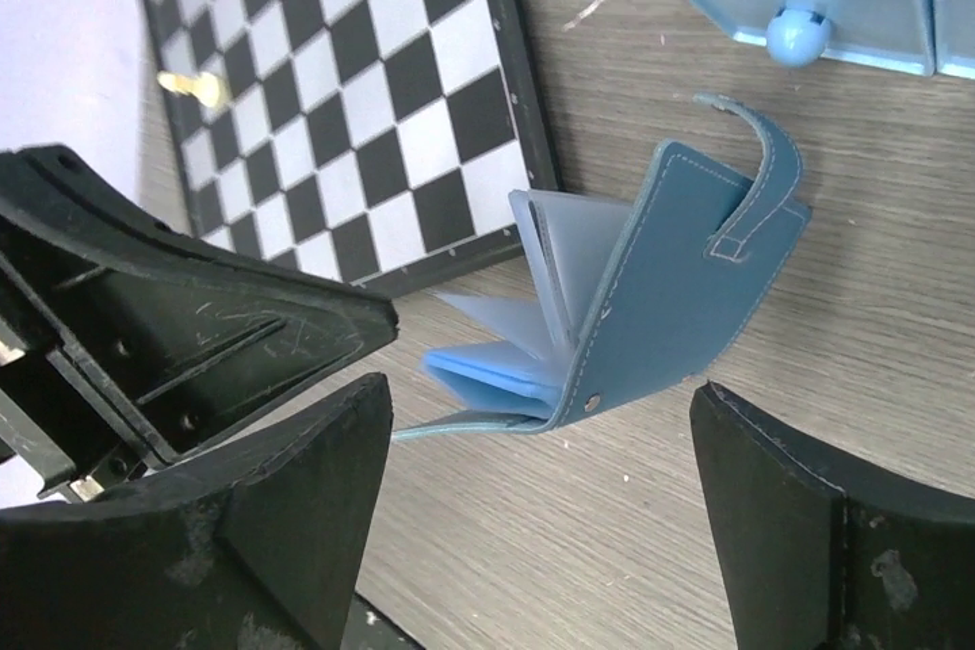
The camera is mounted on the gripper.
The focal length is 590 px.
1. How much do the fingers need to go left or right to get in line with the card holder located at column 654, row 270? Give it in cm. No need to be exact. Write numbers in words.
right three centimetres
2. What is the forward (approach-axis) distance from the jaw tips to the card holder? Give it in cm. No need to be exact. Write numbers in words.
three centimetres
